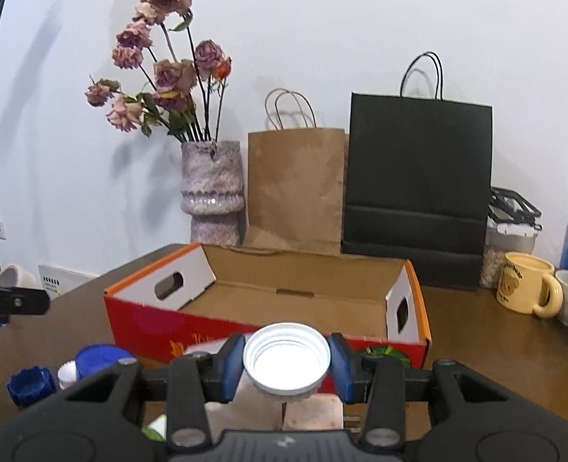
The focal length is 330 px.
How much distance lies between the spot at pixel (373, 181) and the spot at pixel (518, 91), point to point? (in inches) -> About 15 in.
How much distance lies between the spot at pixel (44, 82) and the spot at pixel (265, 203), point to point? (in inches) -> About 40 in.
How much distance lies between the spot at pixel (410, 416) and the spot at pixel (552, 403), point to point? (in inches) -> About 7 in.
